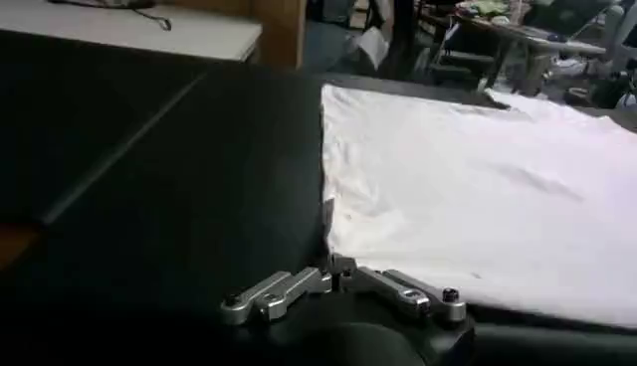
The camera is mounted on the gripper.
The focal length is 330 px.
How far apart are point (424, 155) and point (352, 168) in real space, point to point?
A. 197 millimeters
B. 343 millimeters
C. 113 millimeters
C
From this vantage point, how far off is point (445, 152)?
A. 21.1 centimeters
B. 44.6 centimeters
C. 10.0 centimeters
B
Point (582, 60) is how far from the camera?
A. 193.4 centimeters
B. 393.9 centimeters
A
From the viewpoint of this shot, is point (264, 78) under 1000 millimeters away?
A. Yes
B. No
A
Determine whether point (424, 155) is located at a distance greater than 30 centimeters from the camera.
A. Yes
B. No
A
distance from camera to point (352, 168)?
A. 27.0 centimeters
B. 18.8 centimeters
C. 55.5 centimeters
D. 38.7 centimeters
D
